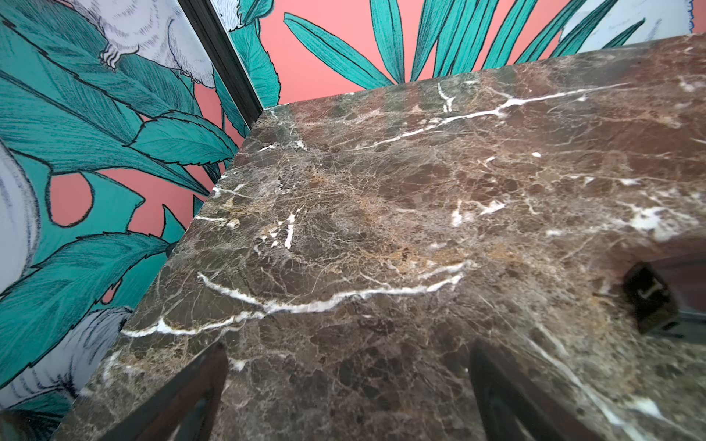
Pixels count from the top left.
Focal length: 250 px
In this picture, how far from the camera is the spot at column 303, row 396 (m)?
Looks like 0.152 metres.
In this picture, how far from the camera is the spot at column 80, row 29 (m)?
Looks like 0.242 metres.
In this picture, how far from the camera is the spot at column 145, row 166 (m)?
Looks like 0.296 metres.
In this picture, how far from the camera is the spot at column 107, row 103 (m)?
Looks like 0.261 metres.
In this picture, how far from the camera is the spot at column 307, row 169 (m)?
Looks like 0.293 metres.
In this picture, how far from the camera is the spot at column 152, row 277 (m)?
Looks like 0.301 metres.
